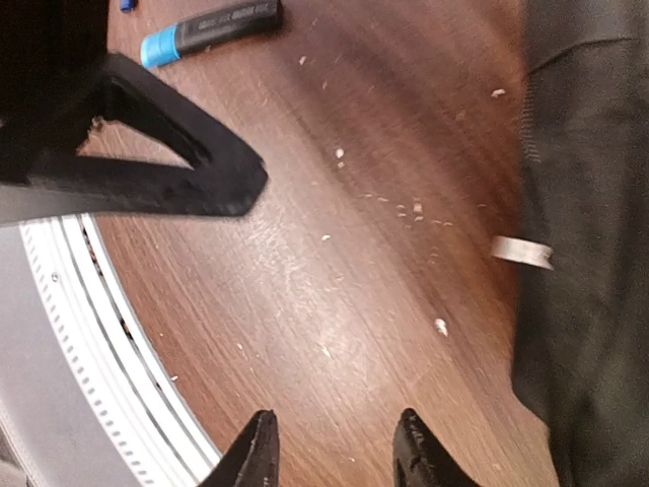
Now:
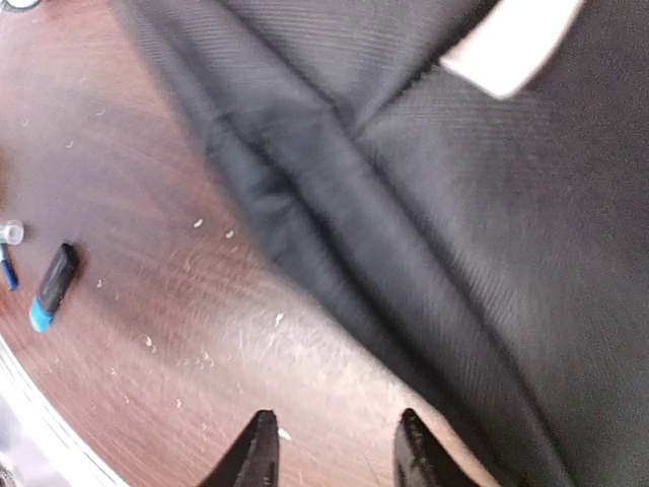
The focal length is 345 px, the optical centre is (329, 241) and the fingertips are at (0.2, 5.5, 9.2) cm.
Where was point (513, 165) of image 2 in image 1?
out of view
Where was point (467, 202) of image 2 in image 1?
out of view
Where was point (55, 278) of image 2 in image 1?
[239, 20]
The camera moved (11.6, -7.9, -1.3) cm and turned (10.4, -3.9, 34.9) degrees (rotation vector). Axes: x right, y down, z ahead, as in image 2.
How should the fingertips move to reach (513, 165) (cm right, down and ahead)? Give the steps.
In image 1: out of view, so can't triangulate
Depth ≈ 12.6 cm
Right of the camera ≈ 7.6 cm
Down from the camera ≈ -3.1 cm
Offset = (right, down, depth) - fingertips = (7.6, -3.1, 12.6) - (0.2, 5.5, 9.2) = (7.4, -8.6, 3.4) cm
Would the fingertips close on that exact spot? no
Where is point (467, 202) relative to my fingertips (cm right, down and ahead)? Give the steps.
In image 1: out of view, so can't triangulate
Depth ≈ 13.2 cm
Right of the camera ≈ 5.6 cm
Down from the camera ≈ -1.6 cm
Offset = (right, down, depth) - fingertips = (5.6, -1.6, 13.2) - (0.2, 5.5, 9.2) = (5.4, -7.1, 4.0) cm
Would the fingertips close on that exact spot? no
